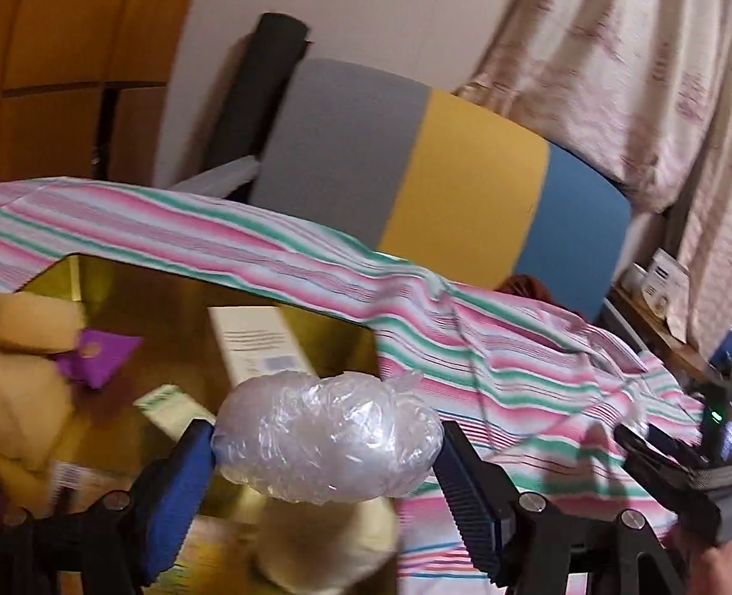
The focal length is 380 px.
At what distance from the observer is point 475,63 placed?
1042mm

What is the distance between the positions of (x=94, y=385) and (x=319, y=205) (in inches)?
33.35

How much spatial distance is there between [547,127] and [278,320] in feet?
3.666

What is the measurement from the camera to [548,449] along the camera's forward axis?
304mm

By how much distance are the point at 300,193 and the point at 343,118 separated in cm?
23.7

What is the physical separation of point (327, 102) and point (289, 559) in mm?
1020

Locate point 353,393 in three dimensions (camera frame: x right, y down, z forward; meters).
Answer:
(-0.003, 0.028, 0.106)

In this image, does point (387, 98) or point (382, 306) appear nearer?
point (382, 306)

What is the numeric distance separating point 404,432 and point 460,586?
0.160m

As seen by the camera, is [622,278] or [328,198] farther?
[622,278]

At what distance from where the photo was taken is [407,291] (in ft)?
1.458

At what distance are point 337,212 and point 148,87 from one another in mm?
783

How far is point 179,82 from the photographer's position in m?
1.081

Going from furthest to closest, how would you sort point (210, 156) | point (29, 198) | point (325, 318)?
point (210, 156) → point (29, 198) → point (325, 318)

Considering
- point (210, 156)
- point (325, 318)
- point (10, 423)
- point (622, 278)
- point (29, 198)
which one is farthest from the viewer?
point (622, 278)

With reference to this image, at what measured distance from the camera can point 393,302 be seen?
417 mm

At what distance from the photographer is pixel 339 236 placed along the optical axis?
0.520 m

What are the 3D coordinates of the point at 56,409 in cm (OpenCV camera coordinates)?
(-18.0, 6.3, 15.7)

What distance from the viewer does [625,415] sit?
1.416 feet

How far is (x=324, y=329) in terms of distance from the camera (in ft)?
0.970

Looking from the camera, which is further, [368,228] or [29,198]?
[368,228]

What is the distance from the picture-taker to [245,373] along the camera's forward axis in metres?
0.208

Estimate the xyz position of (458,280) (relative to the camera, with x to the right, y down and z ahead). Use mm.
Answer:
(255, -48, 1020)
